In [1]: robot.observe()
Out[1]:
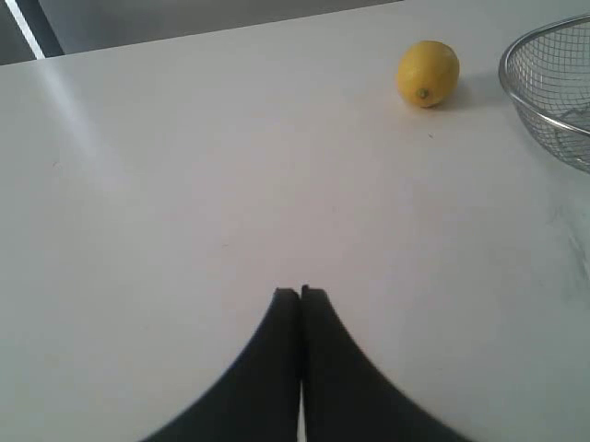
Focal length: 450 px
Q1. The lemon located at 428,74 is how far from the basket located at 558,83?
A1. Approx. 0.114 metres

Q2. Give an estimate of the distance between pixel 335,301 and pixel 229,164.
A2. Approx. 0.181 metres

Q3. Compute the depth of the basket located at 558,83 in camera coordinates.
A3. Approx. 0.402 metres

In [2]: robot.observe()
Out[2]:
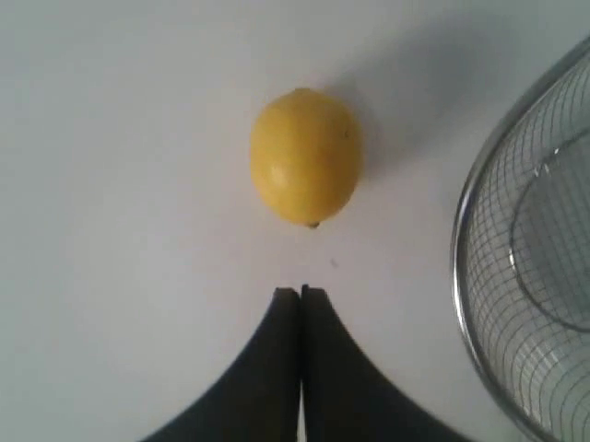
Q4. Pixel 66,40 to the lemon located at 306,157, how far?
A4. Approx. 0.164 metres

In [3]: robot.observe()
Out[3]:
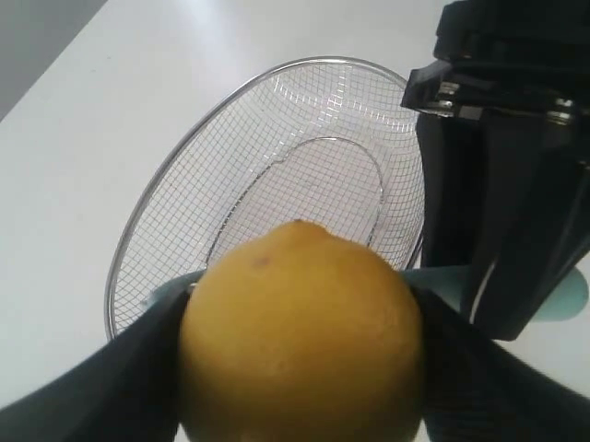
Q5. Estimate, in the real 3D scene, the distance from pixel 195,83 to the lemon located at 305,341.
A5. Approx. 0.477 metres

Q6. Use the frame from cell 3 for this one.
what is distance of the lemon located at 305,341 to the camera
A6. Approx. 0.081 metres

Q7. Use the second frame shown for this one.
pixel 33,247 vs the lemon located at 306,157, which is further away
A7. Pixel 33,247

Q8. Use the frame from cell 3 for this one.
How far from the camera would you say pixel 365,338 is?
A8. Approx. 0.084 metres

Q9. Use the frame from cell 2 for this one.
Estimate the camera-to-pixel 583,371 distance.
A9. Approx. 0.262 metres

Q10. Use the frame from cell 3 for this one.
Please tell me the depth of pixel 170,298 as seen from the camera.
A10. Approx. 0.108 metres

